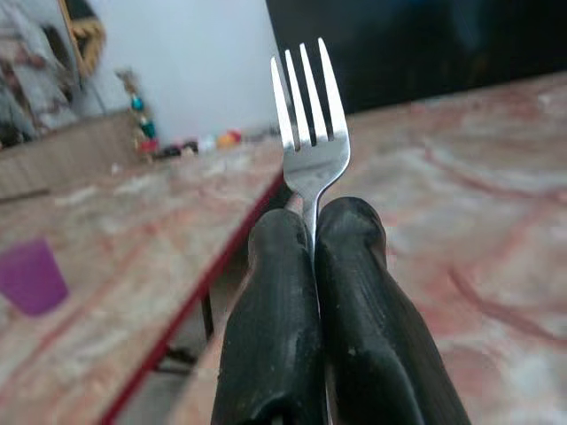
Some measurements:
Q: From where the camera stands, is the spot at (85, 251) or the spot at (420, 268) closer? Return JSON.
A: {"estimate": "spot at (420, 268)"}
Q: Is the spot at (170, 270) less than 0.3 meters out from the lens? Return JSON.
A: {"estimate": false}
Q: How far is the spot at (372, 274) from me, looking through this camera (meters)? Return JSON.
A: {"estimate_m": 0.070}
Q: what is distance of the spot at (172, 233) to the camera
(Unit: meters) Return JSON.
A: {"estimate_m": 0.563}
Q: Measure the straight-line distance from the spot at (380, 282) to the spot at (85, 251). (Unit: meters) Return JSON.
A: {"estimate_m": 0.618}
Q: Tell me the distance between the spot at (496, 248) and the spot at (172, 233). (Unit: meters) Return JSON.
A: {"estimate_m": 0.441}
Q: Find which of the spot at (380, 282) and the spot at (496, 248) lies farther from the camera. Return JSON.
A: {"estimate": "spot at (496, 248)"}
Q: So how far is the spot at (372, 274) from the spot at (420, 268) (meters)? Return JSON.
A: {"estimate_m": 0.287}
